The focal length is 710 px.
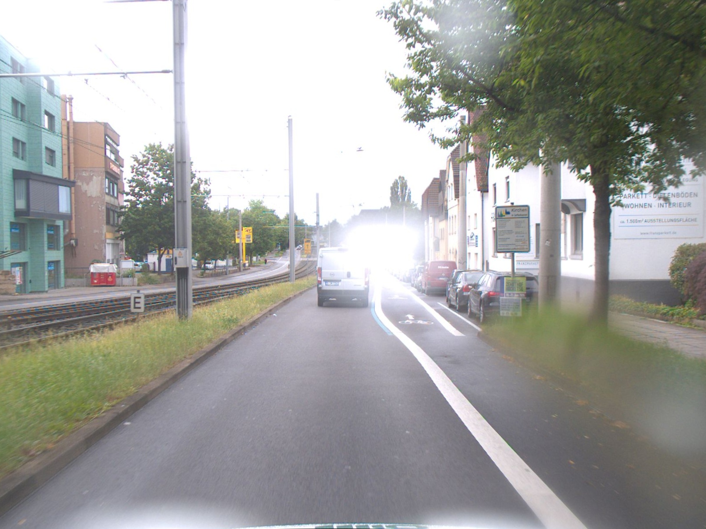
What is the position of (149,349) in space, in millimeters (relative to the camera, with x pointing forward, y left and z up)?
(10559, 3033, -1216)

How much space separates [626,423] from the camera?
7.19 meters

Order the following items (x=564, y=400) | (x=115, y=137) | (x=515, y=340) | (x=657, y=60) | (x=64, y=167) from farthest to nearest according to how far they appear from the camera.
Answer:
(x=115, y=137)
(x=64, y=167)
(x=515, y=340)
(x=564, y=400)
(x=657, y=60)

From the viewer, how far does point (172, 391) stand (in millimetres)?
8383

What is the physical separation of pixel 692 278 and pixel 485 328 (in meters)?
6.38

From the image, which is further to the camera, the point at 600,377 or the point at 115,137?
the point at 115,137

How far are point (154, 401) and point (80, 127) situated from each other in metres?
72.3

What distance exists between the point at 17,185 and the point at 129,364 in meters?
50.7

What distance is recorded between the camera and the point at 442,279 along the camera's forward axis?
133 feet

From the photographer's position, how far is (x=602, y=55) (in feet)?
20.3

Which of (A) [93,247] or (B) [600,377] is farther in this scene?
(A) [93,247]

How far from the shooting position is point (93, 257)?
74058 millimetres

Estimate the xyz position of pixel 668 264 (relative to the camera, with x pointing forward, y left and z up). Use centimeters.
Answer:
(2504, -1096, 1)

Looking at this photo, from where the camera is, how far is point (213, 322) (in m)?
15.0

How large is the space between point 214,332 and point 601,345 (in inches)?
289

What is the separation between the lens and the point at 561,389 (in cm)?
925

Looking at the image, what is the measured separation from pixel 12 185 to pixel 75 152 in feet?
71.9

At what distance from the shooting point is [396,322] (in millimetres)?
20456

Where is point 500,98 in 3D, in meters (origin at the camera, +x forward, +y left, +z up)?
(10.97, -2.26, 2.43)

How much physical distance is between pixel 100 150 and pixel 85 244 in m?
9.52

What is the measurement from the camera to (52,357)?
28.6 ft

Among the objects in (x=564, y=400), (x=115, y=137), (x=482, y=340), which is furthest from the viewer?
(x=115, y=137)

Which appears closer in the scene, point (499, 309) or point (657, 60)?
point (657, 60)
